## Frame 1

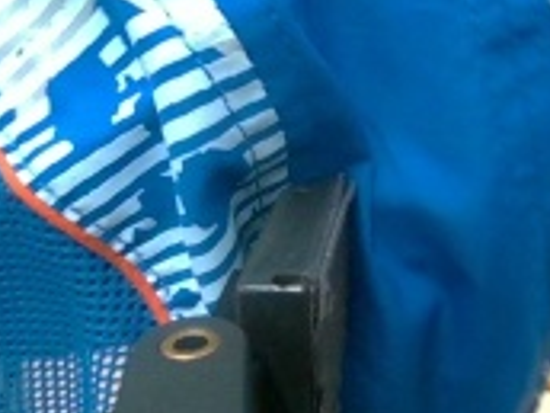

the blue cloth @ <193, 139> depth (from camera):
103 millimetres
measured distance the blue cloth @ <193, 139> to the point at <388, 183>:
30 millimetres
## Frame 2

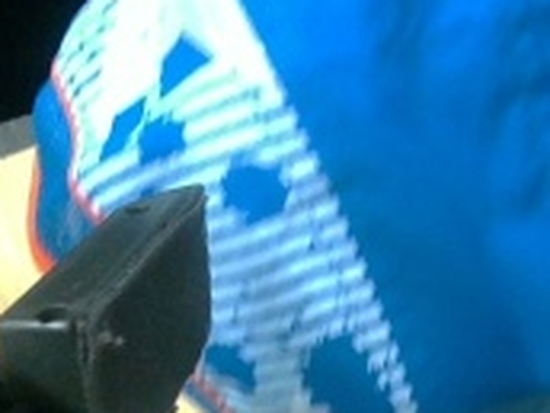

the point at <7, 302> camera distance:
412 millimetres
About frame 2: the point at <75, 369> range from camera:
70 millimetres
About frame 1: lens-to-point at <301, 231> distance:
79 millimetres
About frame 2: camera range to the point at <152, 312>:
81 millimetres
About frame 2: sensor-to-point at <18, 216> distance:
465 millimetres
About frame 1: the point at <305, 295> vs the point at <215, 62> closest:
The point at <305, 295>
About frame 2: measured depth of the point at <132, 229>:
87 millimetres
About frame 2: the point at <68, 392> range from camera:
70 millimetres
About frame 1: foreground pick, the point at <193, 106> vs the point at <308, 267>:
The point at <308, 267>
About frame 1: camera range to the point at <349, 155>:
108 millimetres
